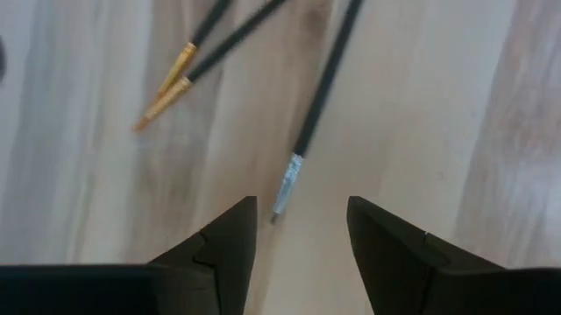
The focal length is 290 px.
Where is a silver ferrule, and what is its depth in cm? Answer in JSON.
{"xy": [287, 182], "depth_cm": 13.9}
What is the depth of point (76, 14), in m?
0.128
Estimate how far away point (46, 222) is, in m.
0.134
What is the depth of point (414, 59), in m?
0.139
